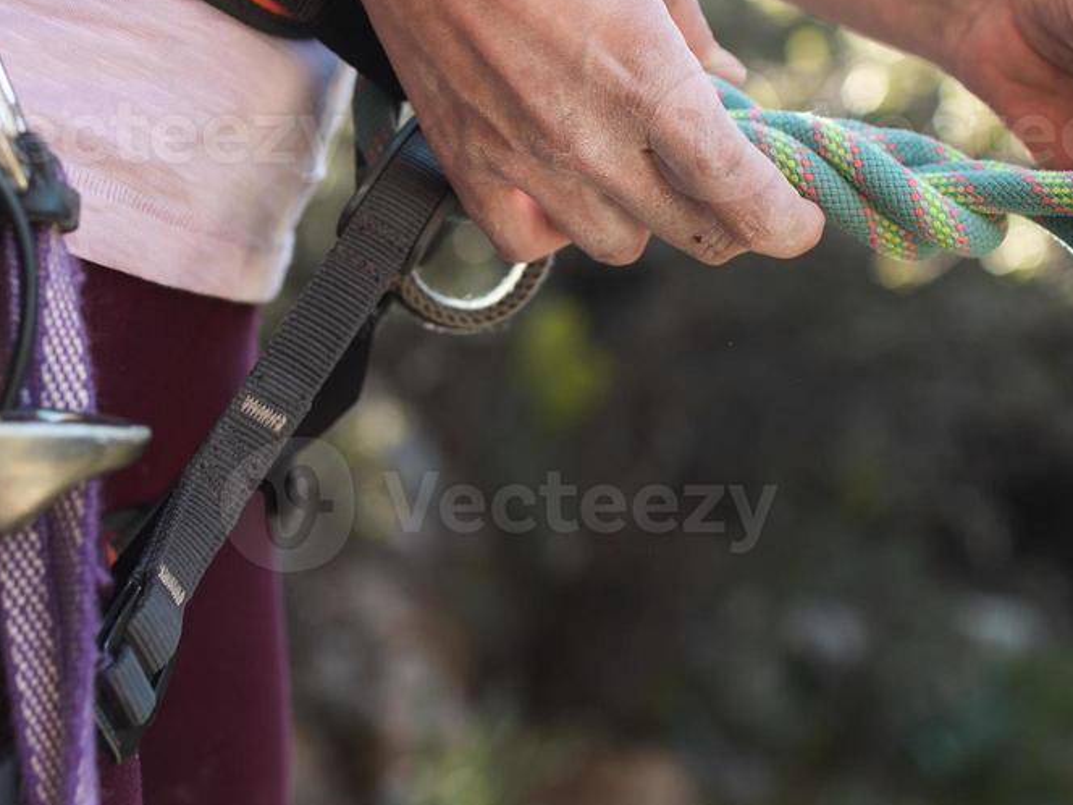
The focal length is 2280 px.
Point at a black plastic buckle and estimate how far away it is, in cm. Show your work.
Position in the image: (136, 660)
Opposite edges: (115, 763), (141, 547)
Apparent size = √((141 − 115)² + (763 − 547)²) = 218 px
Physical size ≈ 6.9 cm
Distance from the camera = focal length × physical size ÷ apparent size = 2280 × 6.9 ÷ 218 = 72.2 cm
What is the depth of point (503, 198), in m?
0.810
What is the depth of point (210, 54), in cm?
78.3
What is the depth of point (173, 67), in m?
0.772
